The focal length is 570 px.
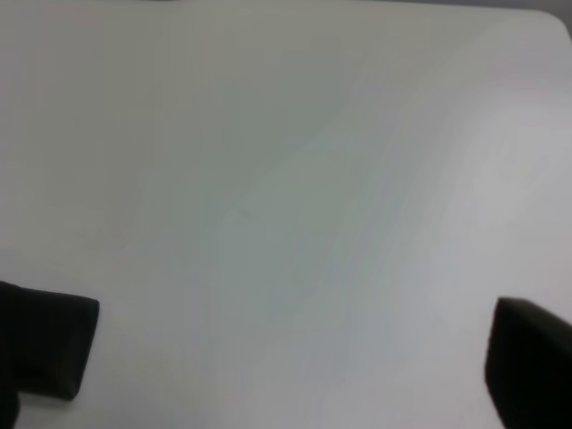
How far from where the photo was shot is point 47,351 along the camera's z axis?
13.45 inches

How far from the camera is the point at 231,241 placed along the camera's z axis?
43.1 cm

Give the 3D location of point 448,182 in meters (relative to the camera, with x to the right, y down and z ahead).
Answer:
(0.131, -0.026, 0.462)

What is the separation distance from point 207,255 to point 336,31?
282 millimetres

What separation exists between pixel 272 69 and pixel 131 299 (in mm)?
260

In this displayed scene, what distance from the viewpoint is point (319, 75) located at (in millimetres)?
536

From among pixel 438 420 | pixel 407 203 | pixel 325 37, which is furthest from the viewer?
pixel 325 37

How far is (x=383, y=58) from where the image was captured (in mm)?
548

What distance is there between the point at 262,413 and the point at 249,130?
244mm

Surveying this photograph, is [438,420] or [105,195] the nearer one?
[438,420]

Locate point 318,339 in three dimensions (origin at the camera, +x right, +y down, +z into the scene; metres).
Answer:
(0.022, 0.085, 0.385)

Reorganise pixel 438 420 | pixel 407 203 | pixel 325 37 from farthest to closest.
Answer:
pixel 325 37 → pixel 407 203 → pixel 438 420

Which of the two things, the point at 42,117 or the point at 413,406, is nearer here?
the point at 413,406

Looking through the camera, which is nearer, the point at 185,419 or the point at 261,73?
the point at 185,419

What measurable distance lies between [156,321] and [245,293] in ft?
0.21

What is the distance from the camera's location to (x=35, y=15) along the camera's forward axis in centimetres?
59.0

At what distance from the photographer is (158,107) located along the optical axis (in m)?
0.51

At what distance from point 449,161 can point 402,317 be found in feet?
0.49

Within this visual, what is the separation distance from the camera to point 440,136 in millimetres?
490

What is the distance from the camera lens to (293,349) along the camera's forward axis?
1.252 feet

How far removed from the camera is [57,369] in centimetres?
34.0

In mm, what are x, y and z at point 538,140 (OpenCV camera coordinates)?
(213, -63, 486)

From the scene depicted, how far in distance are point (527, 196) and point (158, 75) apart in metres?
0.34
